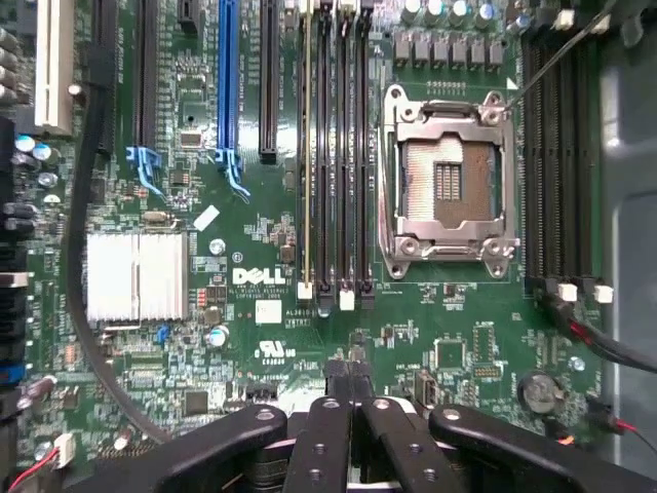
(1) what is distance of the point at (307, 118) to the camera
Solution: about 21.0 centimetres
(2) Could you tell me how far apart the point at (165, 17) and the point at (310, 258) really are?
Solution: about 14.6 centimetres
(3) Estimate the distance from the camera to the point at (310, 258).
Solution: about 20.9 centimetres
(4) Say the depth of the point at (129, 21).
Solution: about 20.6 centimetres
(5) Distance of the point at (418, 187) from the lens?
Solution: about 21.6 centimetres
(6) Tell me how far into the scene the point at (165, 17) sits, measured from the camera.
Solution: about 20.8 centimetres
